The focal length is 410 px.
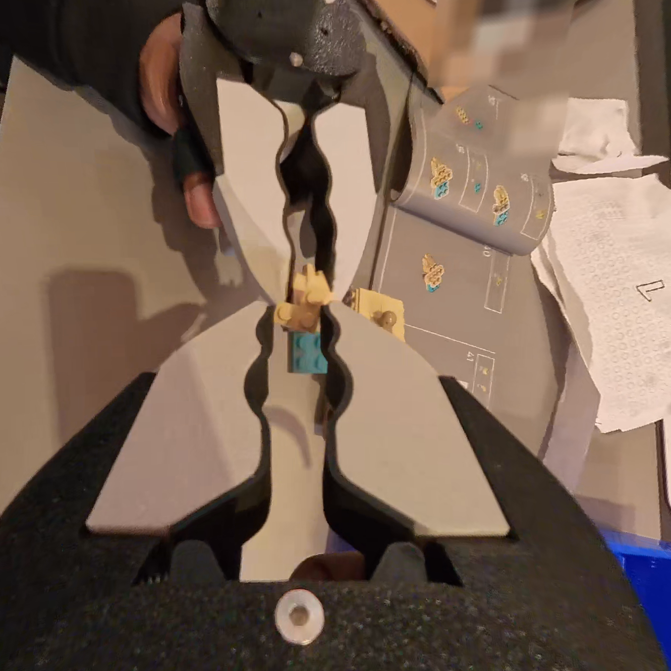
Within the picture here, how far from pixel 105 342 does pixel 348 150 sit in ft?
0.60

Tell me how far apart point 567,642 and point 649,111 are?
60.3 cm

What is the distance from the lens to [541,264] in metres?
0.39

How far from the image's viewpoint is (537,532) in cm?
6.7

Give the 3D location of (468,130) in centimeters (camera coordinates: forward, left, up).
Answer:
(36.0, -11.0, 17.6)

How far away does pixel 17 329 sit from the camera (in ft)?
0.72

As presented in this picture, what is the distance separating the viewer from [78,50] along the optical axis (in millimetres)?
210

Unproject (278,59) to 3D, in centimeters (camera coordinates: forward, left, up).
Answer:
(16.6, 2.5, 11.4)

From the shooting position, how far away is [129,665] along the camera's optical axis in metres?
0.04

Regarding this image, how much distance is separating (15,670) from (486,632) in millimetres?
54

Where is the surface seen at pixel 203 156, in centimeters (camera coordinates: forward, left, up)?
(16.5, 5.6, 7.5)

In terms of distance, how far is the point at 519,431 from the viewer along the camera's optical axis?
36.0 centimetres

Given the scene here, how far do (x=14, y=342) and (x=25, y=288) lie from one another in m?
0.03

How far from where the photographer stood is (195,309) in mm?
264

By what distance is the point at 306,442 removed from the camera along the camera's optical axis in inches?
11.21

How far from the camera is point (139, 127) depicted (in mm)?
263
